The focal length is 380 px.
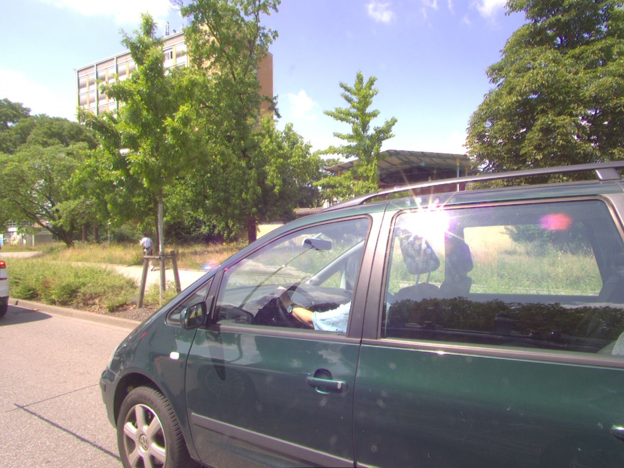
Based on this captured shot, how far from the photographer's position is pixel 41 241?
152 ft

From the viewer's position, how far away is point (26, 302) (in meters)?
9.68

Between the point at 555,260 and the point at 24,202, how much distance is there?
115ft

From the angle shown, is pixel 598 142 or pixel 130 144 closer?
pixel 130 144

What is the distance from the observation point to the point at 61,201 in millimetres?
30855

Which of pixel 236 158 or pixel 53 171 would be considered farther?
pixel 53 171

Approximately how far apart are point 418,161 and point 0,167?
40.1 meters

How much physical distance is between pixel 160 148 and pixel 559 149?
11.7m

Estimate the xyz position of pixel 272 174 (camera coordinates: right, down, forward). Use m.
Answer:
(-1.89, -2.78, 18.97)

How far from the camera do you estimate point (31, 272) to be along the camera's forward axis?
10.5 meters

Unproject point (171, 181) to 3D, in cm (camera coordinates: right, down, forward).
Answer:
(-303, -109, 844)

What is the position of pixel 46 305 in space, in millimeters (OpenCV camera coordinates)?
(-6078, 1581, 9012)

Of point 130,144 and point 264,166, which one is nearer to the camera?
point 130,144

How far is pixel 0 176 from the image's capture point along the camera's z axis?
2574 cm

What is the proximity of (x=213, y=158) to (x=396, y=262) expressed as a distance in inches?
308

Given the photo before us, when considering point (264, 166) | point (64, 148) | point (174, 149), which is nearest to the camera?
point (174, 149)

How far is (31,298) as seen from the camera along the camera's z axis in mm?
10117

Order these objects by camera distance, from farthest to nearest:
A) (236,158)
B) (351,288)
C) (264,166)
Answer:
(264,166) → (236,158) → (351,288)

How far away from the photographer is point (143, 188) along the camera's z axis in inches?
313

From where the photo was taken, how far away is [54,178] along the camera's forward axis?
31550 mm

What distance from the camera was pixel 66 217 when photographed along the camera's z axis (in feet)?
88.2

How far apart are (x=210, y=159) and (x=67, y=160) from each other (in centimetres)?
2484

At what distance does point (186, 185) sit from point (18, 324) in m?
13.8
